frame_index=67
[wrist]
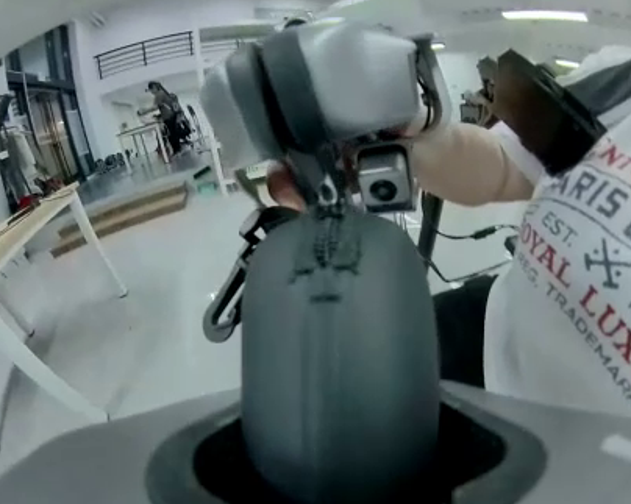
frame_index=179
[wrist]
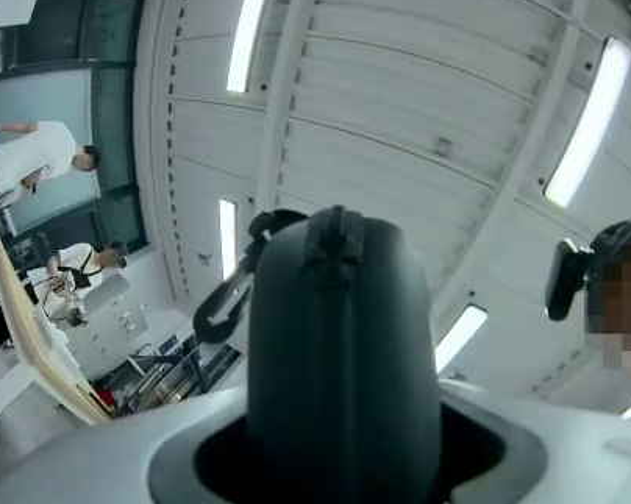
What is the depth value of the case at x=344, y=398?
6.5 cm
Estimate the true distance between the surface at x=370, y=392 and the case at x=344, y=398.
0.9 cm
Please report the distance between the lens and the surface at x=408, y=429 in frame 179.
6.1 cm
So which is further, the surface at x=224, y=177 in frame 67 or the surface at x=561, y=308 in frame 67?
the surface at x=224, y=177 in frame 67
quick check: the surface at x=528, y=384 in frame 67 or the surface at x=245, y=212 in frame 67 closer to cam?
the surface at x=528, y=384 in frame 67
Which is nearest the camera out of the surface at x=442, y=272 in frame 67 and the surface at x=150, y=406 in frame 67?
the surface at x=150, y=406 in frame 67
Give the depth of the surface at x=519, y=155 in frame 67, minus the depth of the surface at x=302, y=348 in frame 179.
16.3 cm
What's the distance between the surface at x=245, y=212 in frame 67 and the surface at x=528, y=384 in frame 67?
234.4 cm
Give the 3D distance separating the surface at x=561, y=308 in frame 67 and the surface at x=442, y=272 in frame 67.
120.6 cm
